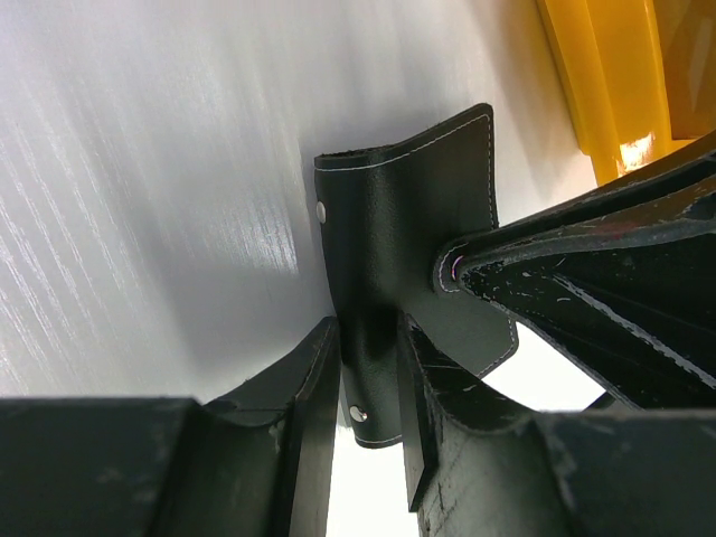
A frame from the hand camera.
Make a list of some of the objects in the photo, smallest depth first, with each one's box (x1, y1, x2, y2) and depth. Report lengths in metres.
1. black leather pouch: [314, 104, 517, 447], 0.135 m
2. yellow plastic bin: [538, 0, 716, 185], 0.153 m

